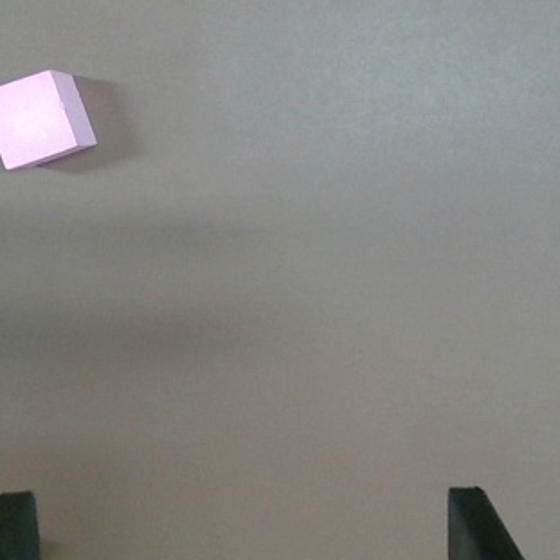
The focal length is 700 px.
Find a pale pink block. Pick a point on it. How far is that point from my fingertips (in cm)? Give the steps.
Where the fingertips would meet: at (246, 497), depth ≈ 16.4 cm
Pale pink block: at (38, 119), depth ≈ 53.1 cm
Forward = object depth - fingertip depth = 53.1 - 16.4 = 36.7 cm
Right of the fingertips ≈ -18.3 cm
Down from the fingertips ≈ -15.5 cm
Straight-line distance = √(forward² + right² + down²) = √(36.7² + (-18.3)² + (-15.5)²) = 43.8 cm
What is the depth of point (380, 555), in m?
0.658
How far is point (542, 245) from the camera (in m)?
0.608
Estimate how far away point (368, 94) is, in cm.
58.7
